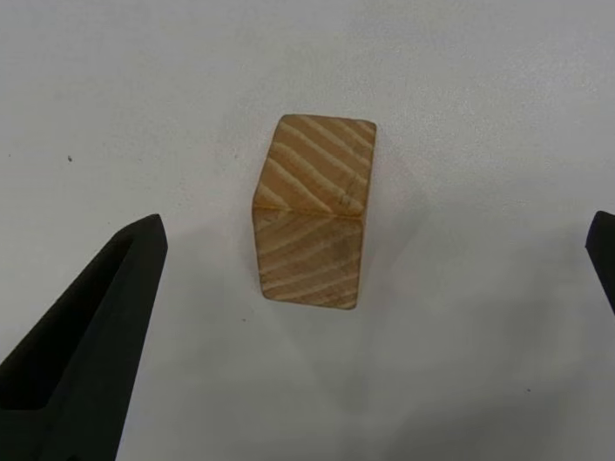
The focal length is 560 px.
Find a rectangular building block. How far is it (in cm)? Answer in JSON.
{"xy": [314, 183], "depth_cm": 12.7}
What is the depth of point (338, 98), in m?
0.144
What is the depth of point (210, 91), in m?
0.146
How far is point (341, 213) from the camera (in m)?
0.122
